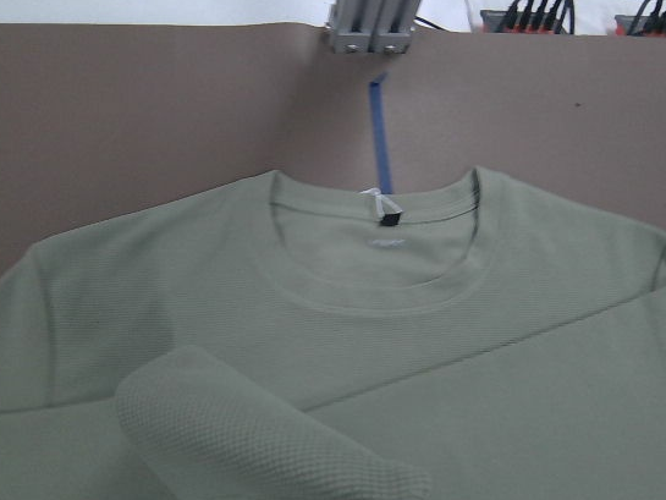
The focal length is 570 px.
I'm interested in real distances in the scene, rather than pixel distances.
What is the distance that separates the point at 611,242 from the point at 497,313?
121 mm

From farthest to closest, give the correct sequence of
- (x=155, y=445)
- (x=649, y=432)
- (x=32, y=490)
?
(x=649, y=432) > (x=32, y=490) > (x=155, y=445)

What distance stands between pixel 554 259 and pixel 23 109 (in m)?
0.414

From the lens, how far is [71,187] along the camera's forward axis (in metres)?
0.408

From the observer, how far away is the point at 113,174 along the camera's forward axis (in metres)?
0.417

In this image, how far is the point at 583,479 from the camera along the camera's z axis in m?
0.373

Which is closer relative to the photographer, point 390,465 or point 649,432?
point 390,465

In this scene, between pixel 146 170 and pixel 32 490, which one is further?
pixel 146 170

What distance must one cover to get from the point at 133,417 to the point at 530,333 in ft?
0.972

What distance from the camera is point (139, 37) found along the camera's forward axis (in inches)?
18.28

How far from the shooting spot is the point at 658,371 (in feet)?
1.346

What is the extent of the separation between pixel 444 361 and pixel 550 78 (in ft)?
0.928

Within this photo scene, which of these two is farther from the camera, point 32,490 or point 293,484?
point 32,490

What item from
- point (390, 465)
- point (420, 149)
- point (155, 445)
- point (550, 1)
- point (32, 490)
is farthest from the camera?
point (550, 1)

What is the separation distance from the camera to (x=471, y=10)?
656 mm

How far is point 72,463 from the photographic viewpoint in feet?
1.114

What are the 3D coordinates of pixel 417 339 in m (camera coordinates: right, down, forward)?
(0.060, 0.063, 0.398)

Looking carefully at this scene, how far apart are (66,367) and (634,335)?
0.398m

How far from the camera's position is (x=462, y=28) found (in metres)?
0.648

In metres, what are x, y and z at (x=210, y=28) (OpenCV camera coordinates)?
(-0.100, -0.182, 0.477)

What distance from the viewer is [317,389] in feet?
1.232

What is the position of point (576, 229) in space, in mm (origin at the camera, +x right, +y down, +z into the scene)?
(195, -17, 450)

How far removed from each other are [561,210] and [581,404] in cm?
15.3
